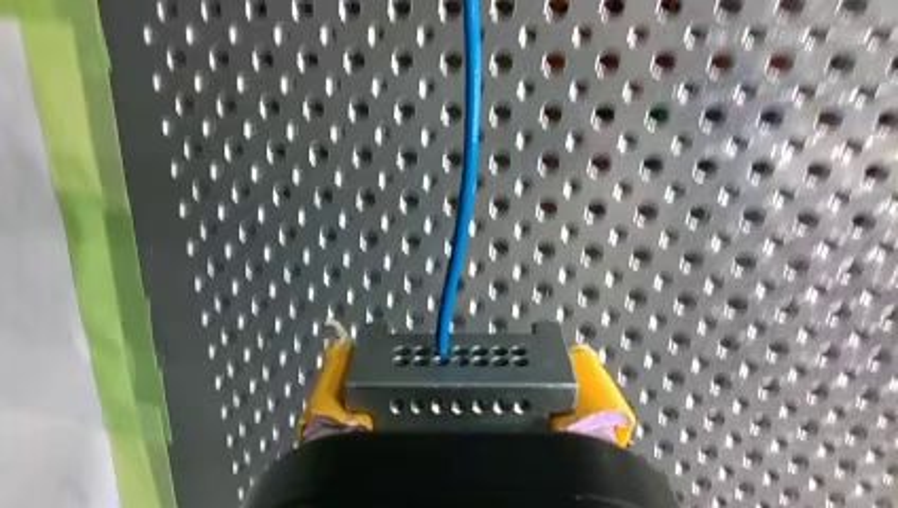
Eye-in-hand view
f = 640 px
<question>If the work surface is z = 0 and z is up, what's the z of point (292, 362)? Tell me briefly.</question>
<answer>Its height is 0.0 inches.</answer>
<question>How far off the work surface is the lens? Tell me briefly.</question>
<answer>The camera is at 10.2 inches.</answer>
